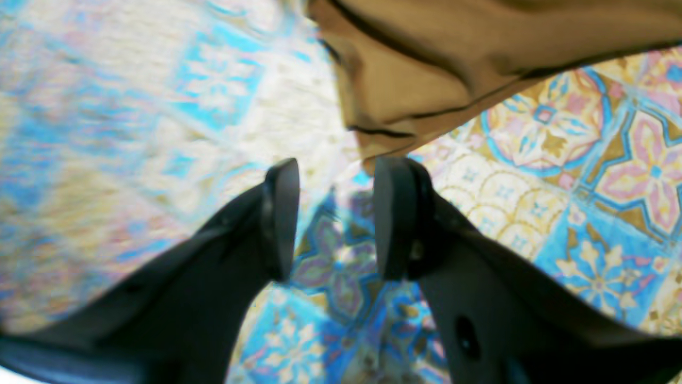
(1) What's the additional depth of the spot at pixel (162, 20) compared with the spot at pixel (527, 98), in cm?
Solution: 6.1
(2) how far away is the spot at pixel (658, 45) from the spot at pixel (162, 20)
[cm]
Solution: 41.6
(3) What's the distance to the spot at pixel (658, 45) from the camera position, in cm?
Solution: 20.1
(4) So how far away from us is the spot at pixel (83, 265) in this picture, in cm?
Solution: 30.5
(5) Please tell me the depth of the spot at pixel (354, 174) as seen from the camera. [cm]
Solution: 24.7
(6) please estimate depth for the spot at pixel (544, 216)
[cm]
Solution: 22.1
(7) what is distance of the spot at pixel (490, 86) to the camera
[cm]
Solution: 20.3
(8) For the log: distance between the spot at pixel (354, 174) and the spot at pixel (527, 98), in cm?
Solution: 14.6
